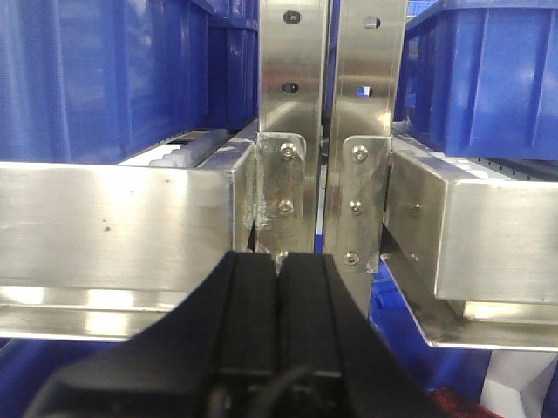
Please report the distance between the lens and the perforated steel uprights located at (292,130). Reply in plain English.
Approximately 34.1 cm.

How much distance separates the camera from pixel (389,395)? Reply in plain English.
6.5 cm or so.

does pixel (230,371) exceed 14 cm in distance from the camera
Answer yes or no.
no

